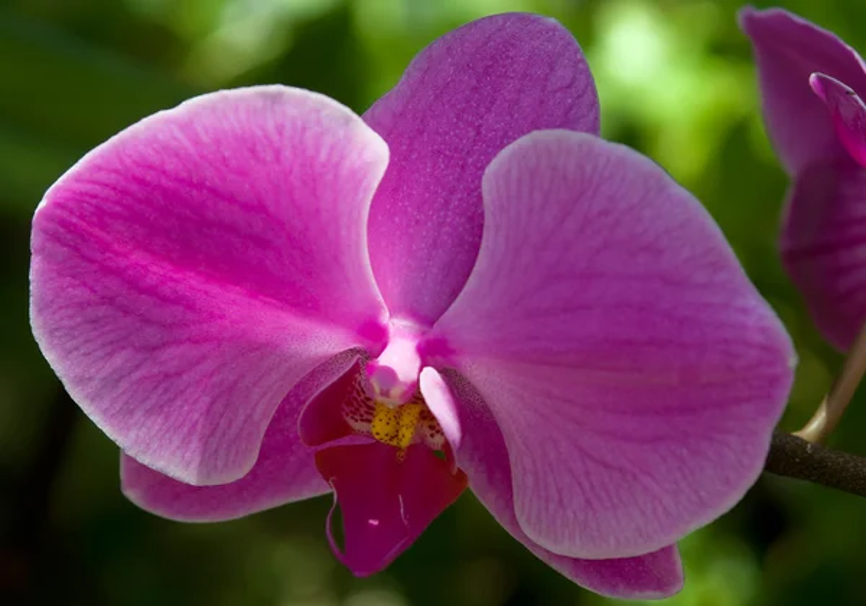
### Let me know the depth of the pink orchid flower at pixel (413, 315). Measure in mm.
Around 226 millimeters

### What is the distance between the camera and the large pink petal at pixel (615, 348) in mm?
Around 208 millimeters

### What is the direct line distance between the large pink petal at pixel (615, 348) and the pink orchid flower at pixel (413, 315) in mm?
Around 30 millimeters

